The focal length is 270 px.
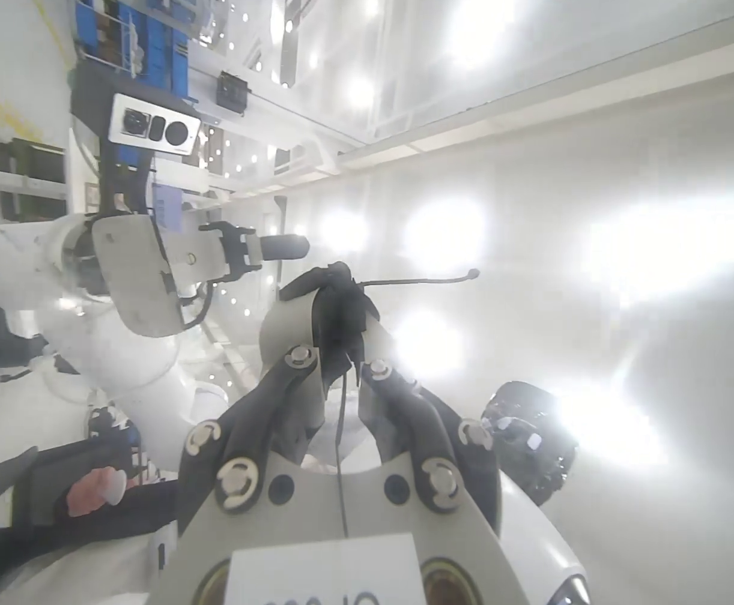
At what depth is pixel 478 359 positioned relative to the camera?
13.694 feet

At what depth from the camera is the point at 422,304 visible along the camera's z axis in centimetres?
458.9

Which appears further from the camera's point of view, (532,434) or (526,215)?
(526,215)

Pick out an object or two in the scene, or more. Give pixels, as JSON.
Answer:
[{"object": "zip tie", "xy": [421, 279]}]

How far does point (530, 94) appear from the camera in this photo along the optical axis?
10.471ft

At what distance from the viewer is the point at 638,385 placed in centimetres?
336.2

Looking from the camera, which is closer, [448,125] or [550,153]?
[550,153]

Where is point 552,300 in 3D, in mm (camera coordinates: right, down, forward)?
(2305, -31, 3568)

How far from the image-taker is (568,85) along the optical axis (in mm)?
2968

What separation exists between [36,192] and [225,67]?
14.589 feet

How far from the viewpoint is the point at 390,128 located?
15.271ft

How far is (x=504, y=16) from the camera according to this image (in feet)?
10.725

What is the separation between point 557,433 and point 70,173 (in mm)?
2187

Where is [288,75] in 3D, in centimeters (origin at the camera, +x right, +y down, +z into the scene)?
(-156.4, -446.8, 509.6)

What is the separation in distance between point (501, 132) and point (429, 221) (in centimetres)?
143.9

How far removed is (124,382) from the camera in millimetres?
294

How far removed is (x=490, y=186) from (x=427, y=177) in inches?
39.54

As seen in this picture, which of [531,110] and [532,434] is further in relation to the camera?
[531,110]
